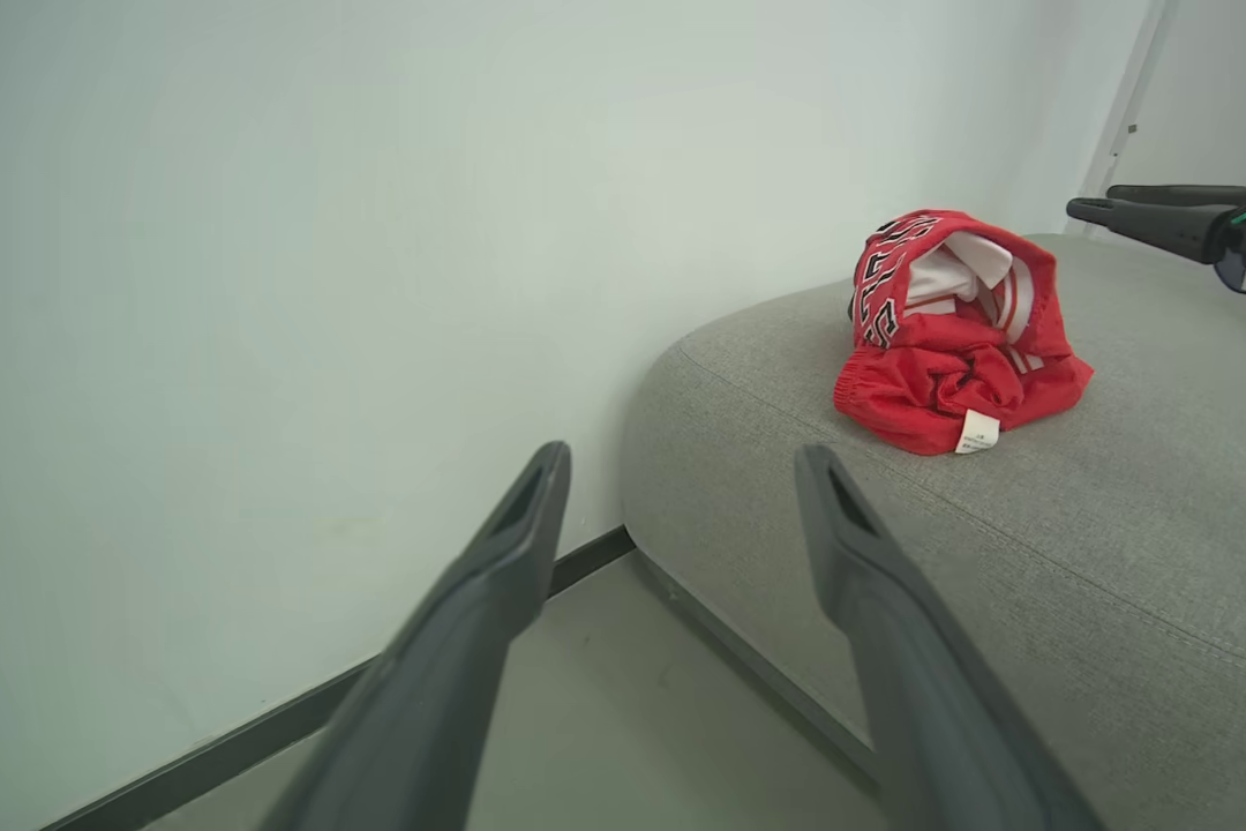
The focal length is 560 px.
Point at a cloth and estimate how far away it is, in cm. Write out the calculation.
Pixel: (955, 309)
Opposite edges: (848, 360), (1054, 290)
Size in pixels = √((1054 − 848)² + (360 − 290)²) = 218 px
True size ≈ 14.8 cm
Depth = focal length × true size / size in pixels = 560 × 14.8 / 218 = 38.0 cm
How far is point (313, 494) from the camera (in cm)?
43.3
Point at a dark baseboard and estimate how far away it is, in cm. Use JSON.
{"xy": [259, 740], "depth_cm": 48.4}
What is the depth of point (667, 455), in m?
0.516
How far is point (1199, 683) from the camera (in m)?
0.287
